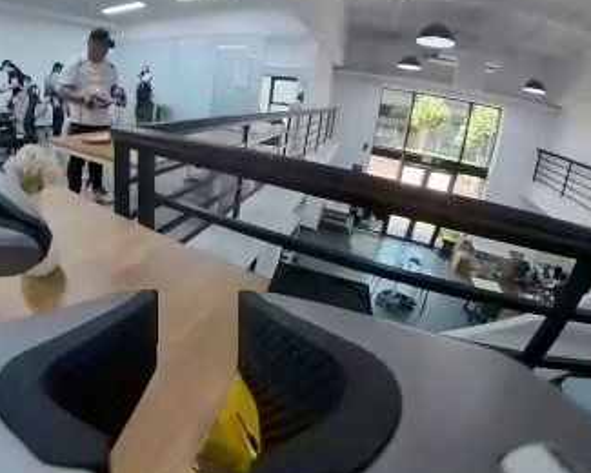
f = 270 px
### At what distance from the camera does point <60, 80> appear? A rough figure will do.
around 1.3 meters

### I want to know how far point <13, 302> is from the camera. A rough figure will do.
around 0.4 meters

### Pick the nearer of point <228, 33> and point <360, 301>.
point <360, 301>

